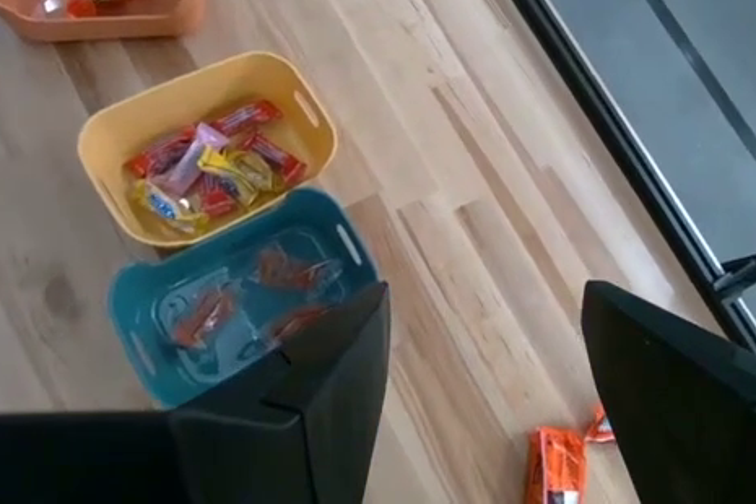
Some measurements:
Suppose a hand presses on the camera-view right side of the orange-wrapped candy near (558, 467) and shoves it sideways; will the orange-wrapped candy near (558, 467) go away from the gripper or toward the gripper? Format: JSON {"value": "toward the gripper"}
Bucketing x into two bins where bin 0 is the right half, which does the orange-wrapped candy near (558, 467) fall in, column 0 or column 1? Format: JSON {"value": "column 0"}
